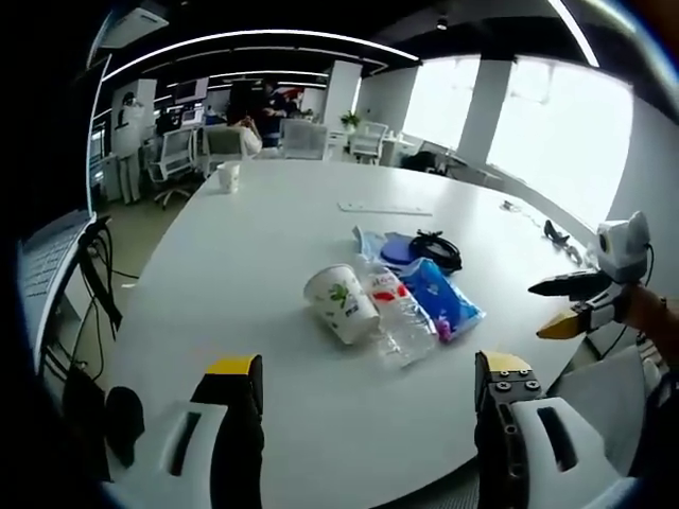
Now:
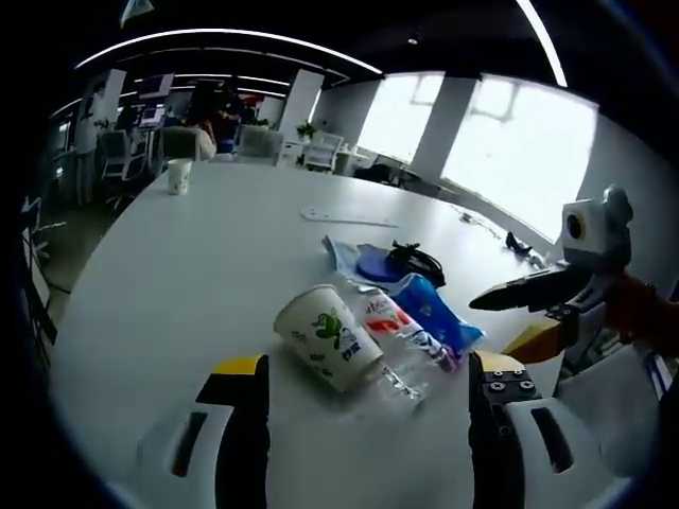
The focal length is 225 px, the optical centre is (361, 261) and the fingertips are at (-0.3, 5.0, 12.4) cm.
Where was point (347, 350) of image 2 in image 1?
[349, 309]
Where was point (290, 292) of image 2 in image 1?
[317, 268]
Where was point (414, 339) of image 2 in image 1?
[407, 308]
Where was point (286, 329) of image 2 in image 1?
[311, 294]
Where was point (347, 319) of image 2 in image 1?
[354, 289]
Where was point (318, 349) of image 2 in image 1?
[331, 308]
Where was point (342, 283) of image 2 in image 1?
[362, 263]
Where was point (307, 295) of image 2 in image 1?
[327, 270]
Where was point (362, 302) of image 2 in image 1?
[371, 278]
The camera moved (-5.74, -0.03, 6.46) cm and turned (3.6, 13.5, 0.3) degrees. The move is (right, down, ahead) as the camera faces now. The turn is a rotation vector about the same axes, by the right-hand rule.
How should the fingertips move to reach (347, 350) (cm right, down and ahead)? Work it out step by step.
Match in image 1: (349, 309)
Lens distortion: small
Without the rotation = (349, 309) rotated by (-3.6, -13.5, -0.3) degrees = (294, 327)
Parallax in x = 294 - 347 = -53 px
Pixels from centre = 294 - 361 = -67 px
Depth = (focal length × move right - pixels from centre × move ahead) / parallax = (225 × (-5.74) - (-67) × 6.46) / (-53) = (-1291.5 - (-432.82)) / (-53) = -858.68 / (-53) = 16.2 cm
Right of the camera ≈ -1.1 cm
Down from the camera ≈ 6.8 cm
From the fingertips = (right, down, depth) - fingertips = (-1.1, 6.8, 16.2) - (-0.3, 5.0, 12.4) = (-0.8, 1.8, 3.8) cm
Between the fingers? no
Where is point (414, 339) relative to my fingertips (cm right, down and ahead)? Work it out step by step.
Match in image 1: (407, 308)
Lens distortion: small
Without the rotation = (407, 308) rotated by (-3.6, -13.5, -0.3) degrees = (354, 322)
Parallax in x = 354 - 414 = -60 px
Pixels from centre = 354 - 361 = -7 px
Depth = (focal length × move right - pixels from centre × move ahead) / parallax = (225 × (-5.74) - (-7) × 6.46) / (-60) = (-1291.5 - (-45.22)) / (-60) = -1246.28 / (-60) = 20.8 cm
Right of the camera ≈ 5.1 cm
Down from the camera ≈ 7.7 cm
From the fingertips = (right, down, depth) - fingertips = (5.1, 7.7, 20.8) - (-0.3, 5.0, 12.4) = (5.4, 2.7, 8.4) cm
Between the fingers? no
